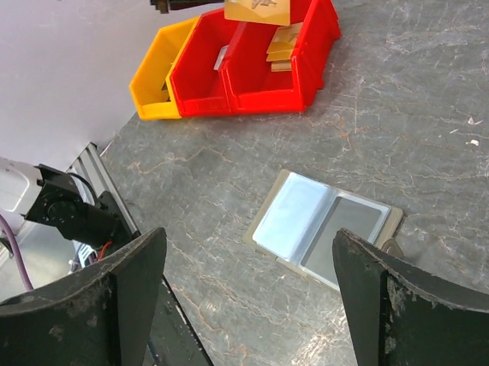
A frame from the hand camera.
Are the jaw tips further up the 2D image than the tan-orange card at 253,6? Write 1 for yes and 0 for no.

0

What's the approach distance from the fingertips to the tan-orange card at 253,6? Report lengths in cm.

37.6

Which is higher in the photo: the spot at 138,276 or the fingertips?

the fingertips

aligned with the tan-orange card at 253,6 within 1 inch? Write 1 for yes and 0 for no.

0

